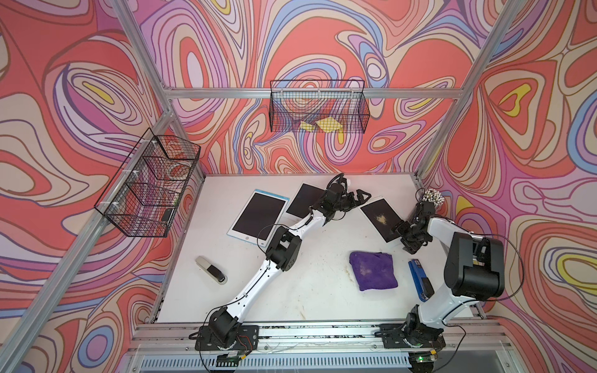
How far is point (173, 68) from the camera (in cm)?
85.1
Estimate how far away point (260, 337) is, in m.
0.762
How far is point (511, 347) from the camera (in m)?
0.737
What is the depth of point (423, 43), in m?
0.803
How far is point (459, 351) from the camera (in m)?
0.698
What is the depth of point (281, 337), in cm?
76.4
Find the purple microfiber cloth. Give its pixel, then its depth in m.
(372, 270), 0.849 m
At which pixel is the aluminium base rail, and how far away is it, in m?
(353, 347), 0.740 m
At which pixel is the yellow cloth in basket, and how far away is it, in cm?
(328, 124), 92.6 cm
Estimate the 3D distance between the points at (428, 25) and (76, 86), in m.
1.055
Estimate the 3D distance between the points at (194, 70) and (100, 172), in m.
0.490
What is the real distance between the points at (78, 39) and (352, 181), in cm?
109.2
